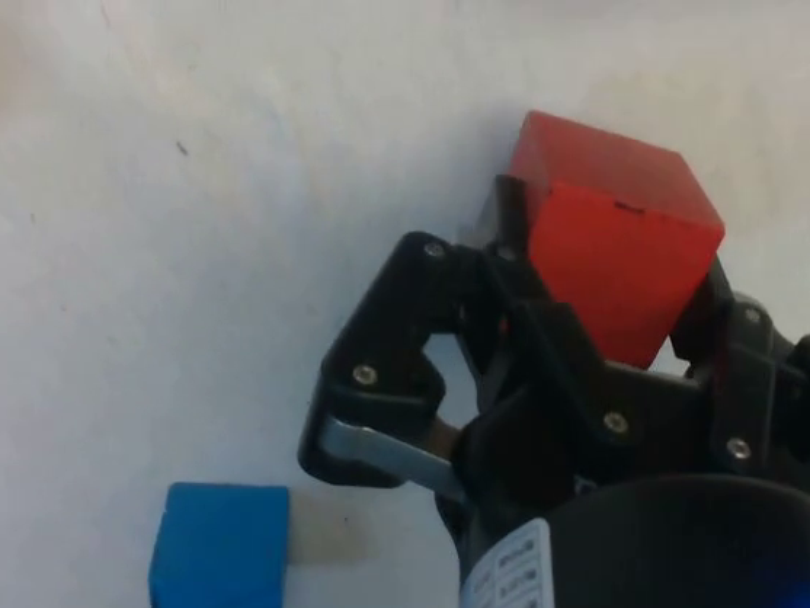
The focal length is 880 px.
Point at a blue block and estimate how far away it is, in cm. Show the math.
Pixel: (218, 566)
Edges: (150, 568), (284, 573)
Span in pixels = √((284 - 150)² + (573 - 568)²) = 134 px
Physical span ≈ 4.9 cm
Depth = focal length × physical span / span in pixels = 880 × 4.9 / 134 = 32.2 cm
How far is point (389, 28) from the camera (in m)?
0.266
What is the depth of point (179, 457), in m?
0.358
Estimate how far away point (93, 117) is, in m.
0.275
